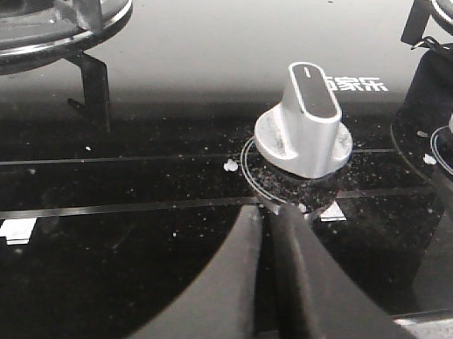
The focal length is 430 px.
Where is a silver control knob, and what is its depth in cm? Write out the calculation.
Pixel: (303, 138)
Edge pixels: (284, 170), (331, 91)
Apparent span = √((331 - 284)² + (170 - 91)²) = 92 px
Actual span ≈ 3.8 cm
Depth = focal length · actual span / apparent span = 430 · 3.8 / 92 = 17.8 cm
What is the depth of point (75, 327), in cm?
12.6
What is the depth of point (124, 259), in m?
0.146
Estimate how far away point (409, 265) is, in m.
0.160
